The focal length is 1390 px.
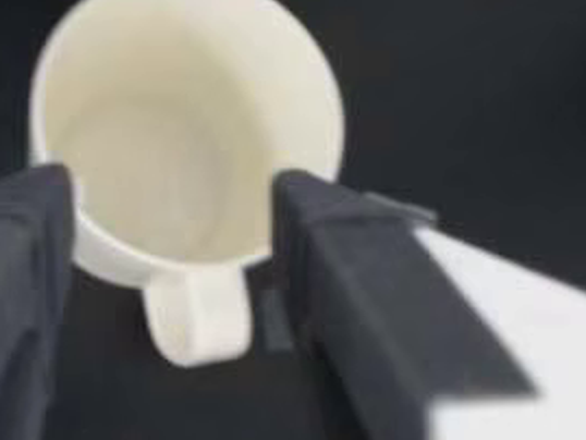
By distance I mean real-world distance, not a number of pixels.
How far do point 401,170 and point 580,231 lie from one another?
64 millimetres

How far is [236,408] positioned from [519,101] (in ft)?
0.46

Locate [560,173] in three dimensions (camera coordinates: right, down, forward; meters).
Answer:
(0.088, -0.016, 0.467)

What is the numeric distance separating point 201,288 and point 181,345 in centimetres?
2.2

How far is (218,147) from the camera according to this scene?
433 millimetres

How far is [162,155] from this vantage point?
428 mm

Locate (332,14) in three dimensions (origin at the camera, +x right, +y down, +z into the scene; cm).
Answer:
(1.3, -6.7, 45.6)

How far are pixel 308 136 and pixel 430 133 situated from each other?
0.09 m

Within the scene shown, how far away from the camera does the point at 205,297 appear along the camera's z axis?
34.7 centimetres

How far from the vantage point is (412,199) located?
450mm

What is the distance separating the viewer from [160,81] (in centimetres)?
42.2

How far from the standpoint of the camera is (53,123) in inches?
15.79

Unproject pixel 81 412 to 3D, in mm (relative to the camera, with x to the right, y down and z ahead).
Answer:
(-62, 57, 407)

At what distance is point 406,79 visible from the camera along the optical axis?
458mm

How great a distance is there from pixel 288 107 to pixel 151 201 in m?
0.06

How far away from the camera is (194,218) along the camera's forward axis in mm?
427

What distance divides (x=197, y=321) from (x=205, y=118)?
0.10 metres

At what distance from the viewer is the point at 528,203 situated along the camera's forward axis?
461 millimetres
